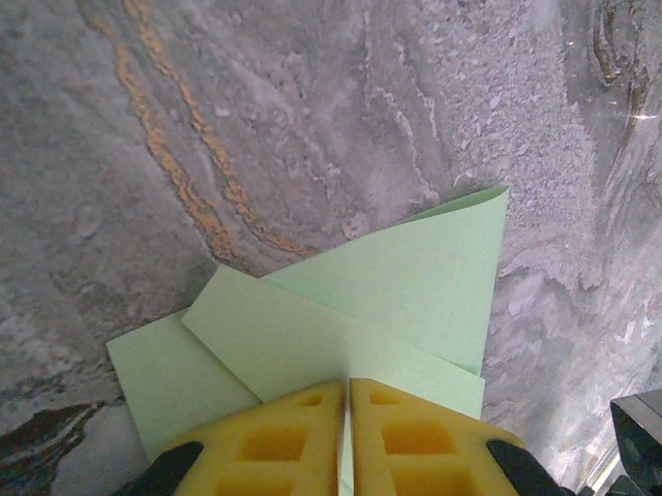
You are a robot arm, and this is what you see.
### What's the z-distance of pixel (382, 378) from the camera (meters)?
0.095

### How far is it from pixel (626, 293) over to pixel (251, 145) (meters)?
0.287

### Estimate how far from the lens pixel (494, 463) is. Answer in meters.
0.057

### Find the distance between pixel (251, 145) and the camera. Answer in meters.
0.059

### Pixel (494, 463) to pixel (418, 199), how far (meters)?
0.052

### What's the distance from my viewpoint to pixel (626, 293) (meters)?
0.260

